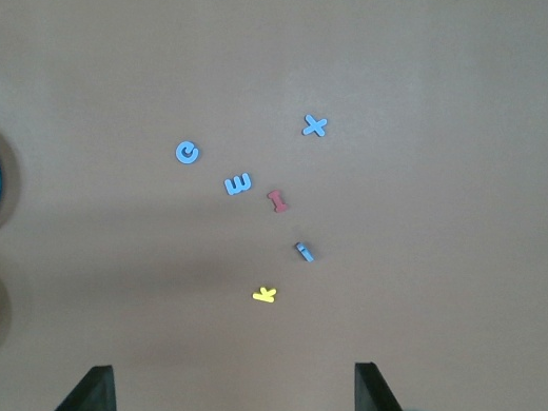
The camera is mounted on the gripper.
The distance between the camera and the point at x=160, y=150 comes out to 59.9 cm.
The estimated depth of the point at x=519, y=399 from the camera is 65.5 cm.
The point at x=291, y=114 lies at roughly 59.5 cm from the camera.
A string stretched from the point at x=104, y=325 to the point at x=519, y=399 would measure 68.0 cm.
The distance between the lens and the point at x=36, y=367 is 64.2 cm.
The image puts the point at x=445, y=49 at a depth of 58.5 cm.
